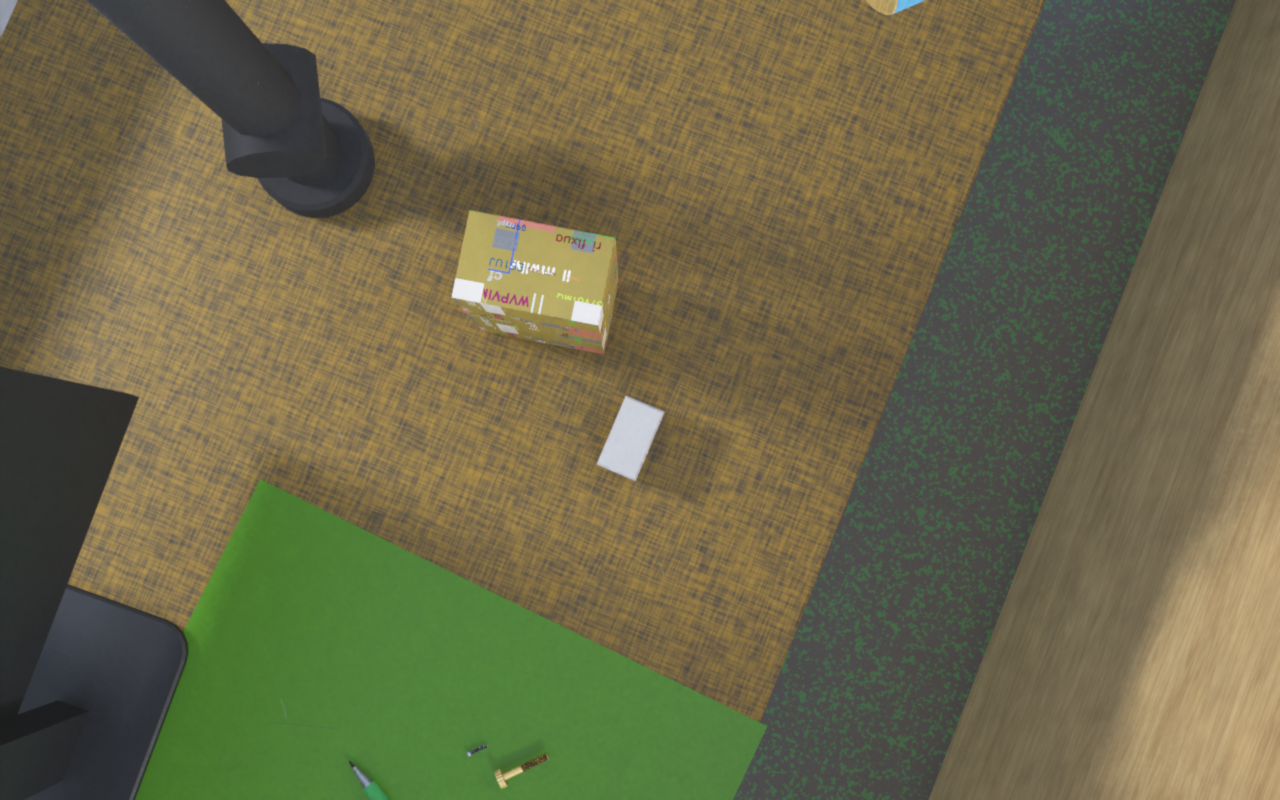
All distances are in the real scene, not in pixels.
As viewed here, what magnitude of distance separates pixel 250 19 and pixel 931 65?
1.791 ft

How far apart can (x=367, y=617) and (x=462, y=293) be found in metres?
0.301

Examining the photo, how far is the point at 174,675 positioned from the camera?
1.007 metres

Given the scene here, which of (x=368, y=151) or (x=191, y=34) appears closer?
(x=191, y=34)

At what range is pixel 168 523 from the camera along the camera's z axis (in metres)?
1.027

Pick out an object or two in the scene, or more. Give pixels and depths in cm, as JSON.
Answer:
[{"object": "block", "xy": [630, 438], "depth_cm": 99.8}, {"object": "box", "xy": [537, 281], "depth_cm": 86.5}]

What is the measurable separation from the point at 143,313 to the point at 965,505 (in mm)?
1083

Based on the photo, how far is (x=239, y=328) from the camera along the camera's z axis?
3.407 ft

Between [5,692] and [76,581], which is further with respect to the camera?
[76,581]

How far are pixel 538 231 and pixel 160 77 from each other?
0.394 m

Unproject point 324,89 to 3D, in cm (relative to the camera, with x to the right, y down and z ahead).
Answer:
(-25.1, -24.7, 105.3)

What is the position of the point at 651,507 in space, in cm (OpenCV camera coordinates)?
(0.9, 8.4, 103.0)

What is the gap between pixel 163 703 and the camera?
1006 mm

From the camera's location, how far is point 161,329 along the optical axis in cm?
103.8

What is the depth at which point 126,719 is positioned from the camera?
1.005 meters

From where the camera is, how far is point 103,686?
39.63 inches

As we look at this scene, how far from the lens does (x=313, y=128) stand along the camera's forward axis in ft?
2.932

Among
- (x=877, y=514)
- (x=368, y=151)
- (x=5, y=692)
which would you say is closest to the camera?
(x=5, y=692)
